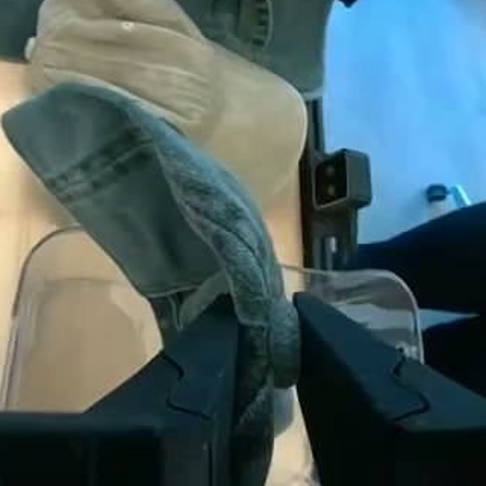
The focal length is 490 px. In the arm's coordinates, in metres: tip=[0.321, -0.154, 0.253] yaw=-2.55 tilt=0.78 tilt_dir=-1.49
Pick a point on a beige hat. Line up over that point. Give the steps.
Beige hat: pixel (118, 41)
Spot straight below the gripper: (57, 364)
Error right in the image: about 0.012 m
Error up in the image: about 0.223 m
Image right, in the arm's axes = (cos(yaw), sin(yaw)) = (cos(-2.55), sin(-2.55)) = (-0.830, -0.558)
Image up, in the arm's axes = (-sin(yaw), cos(yaw)) = (0.558, -0.830)
Move = error right * image right + error up * image up = 0.012 * (-0.830, -0.558) + 0.223 * (0.558, -0.830) = (0.114, -0.192) m
Goal = tip + move = (0.321, -0.154) + (0.114, -0.192) = (0.435, -0.346) m
Length of the move = sqrt(0.114^2 + (-0.192)^2) = 0.223 m
Already lined up (within 0.02 m)? 0.223 >= 0.02, so no
